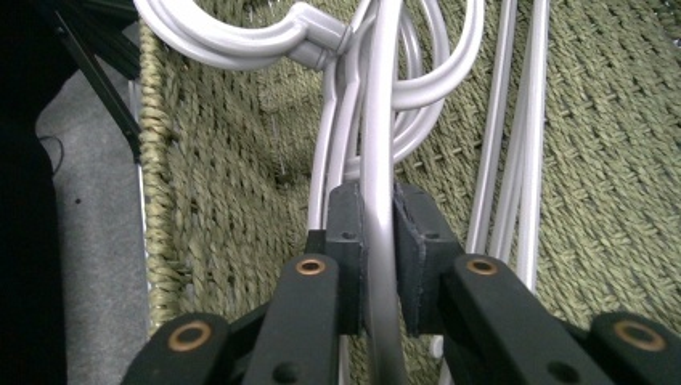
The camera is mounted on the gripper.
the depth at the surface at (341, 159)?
From where the picture was taken, the surface at (341, 159) is about 135mm away.

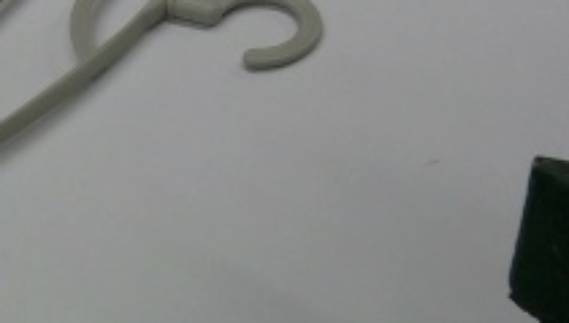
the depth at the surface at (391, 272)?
From where the picture was taken, the surface at (391, 272) is about 214mm away.

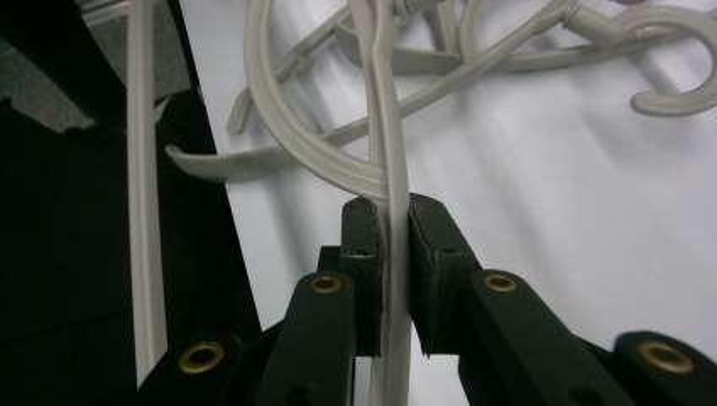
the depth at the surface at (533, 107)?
From where the picture was taken, the surface at (533, 107) is about 204mm away.

